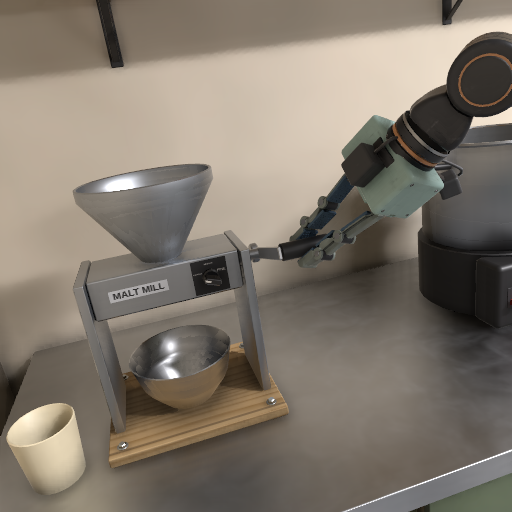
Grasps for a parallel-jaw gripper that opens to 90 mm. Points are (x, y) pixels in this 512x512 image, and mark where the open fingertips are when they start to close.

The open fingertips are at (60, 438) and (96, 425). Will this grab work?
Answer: No

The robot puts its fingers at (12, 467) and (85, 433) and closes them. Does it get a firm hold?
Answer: Yes

